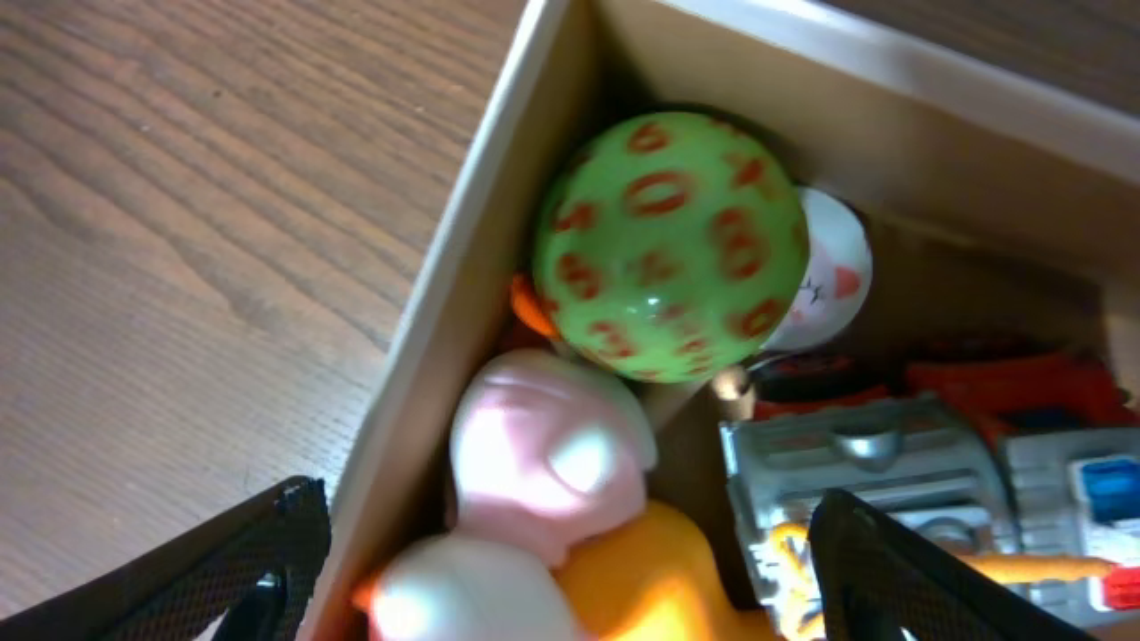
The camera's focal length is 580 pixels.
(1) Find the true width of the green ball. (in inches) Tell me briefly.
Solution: About 2.4 inches across.
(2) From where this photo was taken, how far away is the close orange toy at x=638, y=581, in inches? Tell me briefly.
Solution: Around 5.6 inches.
